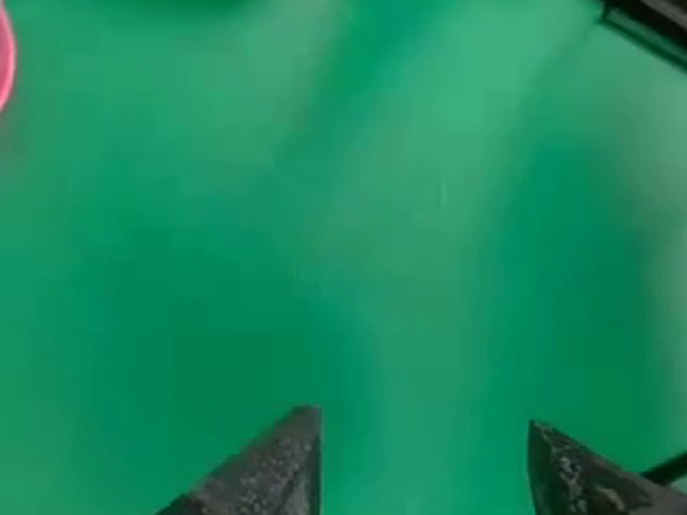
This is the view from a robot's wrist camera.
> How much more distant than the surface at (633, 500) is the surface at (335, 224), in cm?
The surface at (335, 224) sits 24.5cm further back.
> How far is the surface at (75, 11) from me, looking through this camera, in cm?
Roughly 32.2cm from the viewpoint.
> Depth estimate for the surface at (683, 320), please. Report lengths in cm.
Maybe 38.5cm.
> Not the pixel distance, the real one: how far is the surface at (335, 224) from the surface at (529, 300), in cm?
Estimated: 10.3cm.
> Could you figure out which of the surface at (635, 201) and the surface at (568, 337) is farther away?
My answer is the surface at (635, 201).
